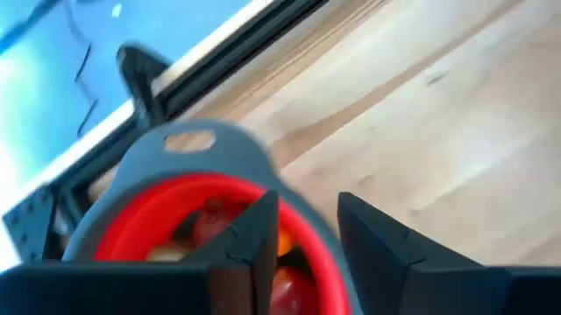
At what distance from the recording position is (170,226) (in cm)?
21.9

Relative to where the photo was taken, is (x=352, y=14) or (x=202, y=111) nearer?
(x=352, y=14)

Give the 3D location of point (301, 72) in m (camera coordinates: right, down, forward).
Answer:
(0.016, -0.075, 0.243)

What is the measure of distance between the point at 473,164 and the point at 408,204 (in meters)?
0.057

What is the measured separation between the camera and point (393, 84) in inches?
8.96

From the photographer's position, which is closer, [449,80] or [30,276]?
[30,276]

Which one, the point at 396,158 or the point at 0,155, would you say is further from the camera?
the point at 0,155

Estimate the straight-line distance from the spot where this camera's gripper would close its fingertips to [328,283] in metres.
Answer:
0.083

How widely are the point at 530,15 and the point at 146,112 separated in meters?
0.308

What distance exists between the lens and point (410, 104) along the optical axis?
224mm

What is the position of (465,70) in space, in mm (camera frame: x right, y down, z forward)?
(141, -69, 217)

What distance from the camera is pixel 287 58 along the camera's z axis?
0.246 m

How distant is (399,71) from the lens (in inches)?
8.94

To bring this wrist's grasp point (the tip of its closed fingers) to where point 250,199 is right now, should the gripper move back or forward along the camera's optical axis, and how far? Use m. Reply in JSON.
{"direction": "forward", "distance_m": 0.076}

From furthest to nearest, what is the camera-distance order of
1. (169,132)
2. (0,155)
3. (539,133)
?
1. (0,155)
2. (539,133)
3. (169,132)

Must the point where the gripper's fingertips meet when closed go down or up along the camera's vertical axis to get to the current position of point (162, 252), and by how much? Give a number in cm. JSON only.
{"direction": "down", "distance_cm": 5.0}

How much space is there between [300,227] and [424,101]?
144 mm

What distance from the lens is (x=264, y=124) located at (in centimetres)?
24.7

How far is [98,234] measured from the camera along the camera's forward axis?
0.619 feet

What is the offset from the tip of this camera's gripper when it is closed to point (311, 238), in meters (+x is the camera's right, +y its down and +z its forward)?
(0.007, 0.027, 0.055)

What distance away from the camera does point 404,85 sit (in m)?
0.226

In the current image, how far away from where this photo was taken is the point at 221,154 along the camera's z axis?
0.165 metres

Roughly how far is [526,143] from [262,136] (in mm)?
201

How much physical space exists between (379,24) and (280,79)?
93mm

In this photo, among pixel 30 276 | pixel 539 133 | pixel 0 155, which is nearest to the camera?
pixel 30 276

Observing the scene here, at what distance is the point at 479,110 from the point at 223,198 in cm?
20.3

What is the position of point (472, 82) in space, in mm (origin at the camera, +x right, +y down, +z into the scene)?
(146, -59, 215)
